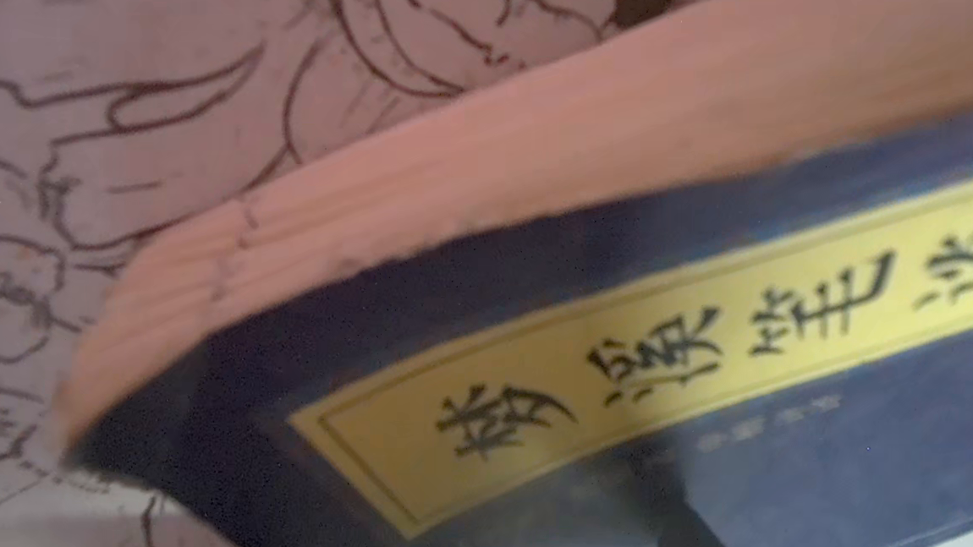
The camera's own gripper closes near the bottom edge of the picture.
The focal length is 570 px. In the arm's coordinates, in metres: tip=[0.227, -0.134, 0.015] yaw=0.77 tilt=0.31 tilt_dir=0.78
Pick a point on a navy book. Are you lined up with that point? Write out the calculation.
Navy book: at (863, 420)
Where the gripper would land: (495, 543)
Offset right in the picture ≈ 0.051 m
Offset up in the picture ≈ 0.026 m
Picture right, in the arm's axes = (cos(yaw), sin(yaw)) = (cos(0.77), sin(0.77)) = (0.718, 0.696)
Picture up, in the arm's axes = (-sin(yaw), cos(yaw)) = (-0.696, 0.718)
Move = offset right * picture right + offset up * picture up = 0.051 * (0.718, 0.696) + 0.026 * (-0.696, 0.718) = (0.019, 0.054) m
Goal = tip + move = (0.227, -0.134) + (0.019, 0.054) = (0.246, -0.080) m
Distance to move = sqrt(0.019^2 + 0.054^2) = 0.057 m
Lined up (within 0.02 m)? 0.057 >= 0.02, so no
